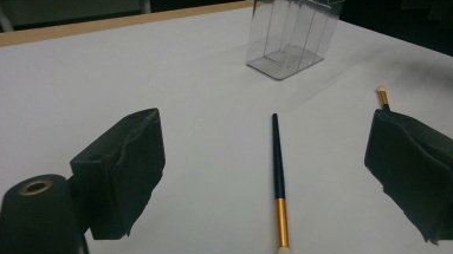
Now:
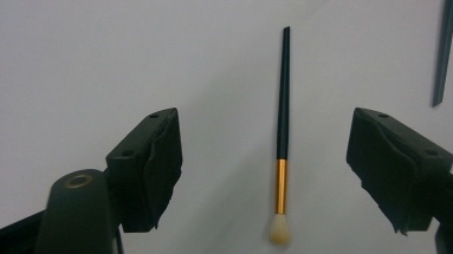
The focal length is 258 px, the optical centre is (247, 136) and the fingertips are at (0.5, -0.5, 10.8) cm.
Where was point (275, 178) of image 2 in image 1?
[274, 216]
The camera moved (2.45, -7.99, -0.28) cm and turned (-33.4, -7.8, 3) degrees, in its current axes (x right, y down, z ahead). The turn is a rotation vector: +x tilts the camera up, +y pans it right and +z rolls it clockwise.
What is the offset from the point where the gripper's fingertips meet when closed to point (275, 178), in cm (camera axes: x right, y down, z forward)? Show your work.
Same point in image 1: (274, 216)
Lens distortion: small
With the camera's turn undone = (274, 216) rotated by (33.4, 7.8, -3) degrees = (311, 58)
Disparity in y = 58 − 178 = -120 px
Pixels from centre = 58 − 136 = -78 px
Depth = (focal length × move down − pixels from centre × move ahead) ÷ disparity = (258 × (-7.99) − (-78) × (-0.28)) ÷ (-120) = (-2061.42 − 21.84) ÷ (-120) = -2083.26 ÷ (-120) = 17.4 cm
Right of the camera = (x − centre x) × depth ÷ focal length = (275 − 247) × 17.4 ÷ 258 = 1.9 cm
Down from the camera = (y − centre y) × depth ÷ focal length = (178 − 136) × 17.4 ÷ 258 = 2.8 cm
From the fingertips = (right, down, depth) − fingertips = (1.9, 2.8, 17.4) − (0.5, -0.5, 10.8) = (1.4, 3.3, 6.6) cm
If I closed now, would that point be between the fingertips? no
